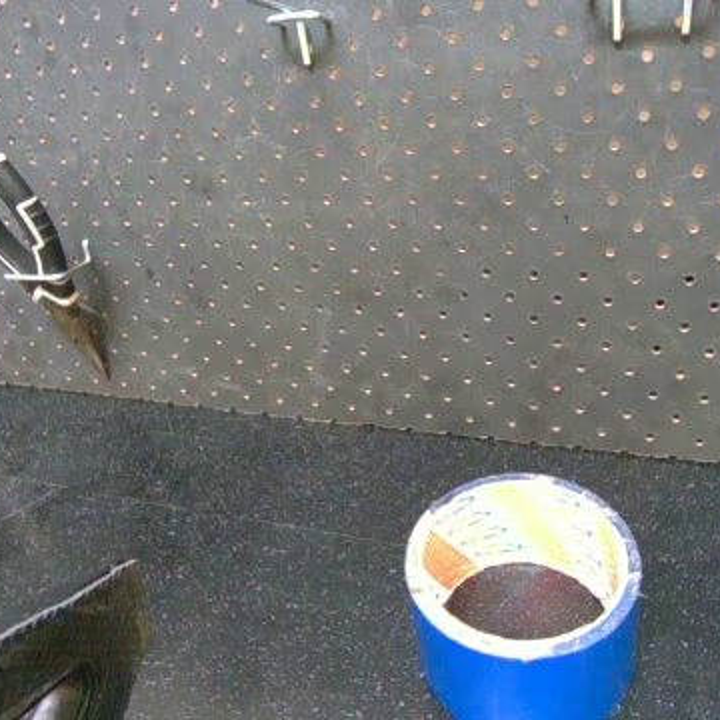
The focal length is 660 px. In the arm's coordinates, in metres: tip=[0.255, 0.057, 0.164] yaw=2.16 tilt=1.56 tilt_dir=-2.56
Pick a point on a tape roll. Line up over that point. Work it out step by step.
Tape roll: pixel (523, 597)
Spot straight below the gripper: below the picture
Gap right in the picture ≈ 0.019 m
Gap up in the picture ≈ 0.134 m
Picture right, in the arm's axes = (cos(yaw), sin(yaw)) = (cos(2.16), sin(2.16)) = (-0.556, 0.831)
Picture up, in the arm's axes = (-sin(yaw), cos(yaw)) = (-0.831, -0.556)
Move = gap right · picture right + gap up · picture up = 0.019 · (-0.556, 0.831) + 0.134 · (-0.831, -0.556) = (-0.122, -0.059) m
Goal = tip + move = (0.255, 0.057) + (-0.122, -0.059) = (0.133, -0.002) m
Distance to move = √((-0.122)² + (-0.059)²) = 0.136 m
Lined up before moving (within 0.02 m)? 0.136 ≥ 0.02, so no
